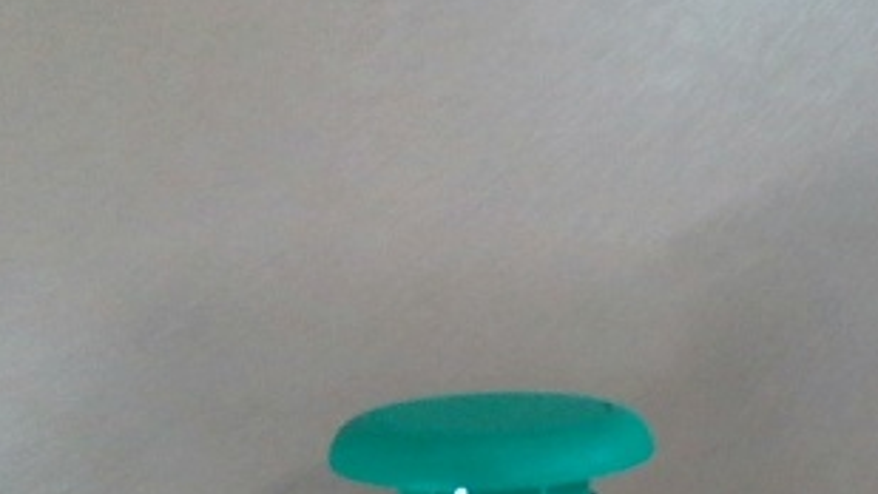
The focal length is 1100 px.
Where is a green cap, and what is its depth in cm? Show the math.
Pixel: (481, 464)
Edge pixels: (333, 467), (632, 467)
Apparent size = 632 - 333 = 299 px
Actual size ~ 3.6 cm
Depth = focal length * actual size / apparent size = 1100 * 3.6 / 299 = 13.2 cm
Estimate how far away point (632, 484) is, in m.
0.217
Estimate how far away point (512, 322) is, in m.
0.210
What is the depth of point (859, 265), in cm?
21.0
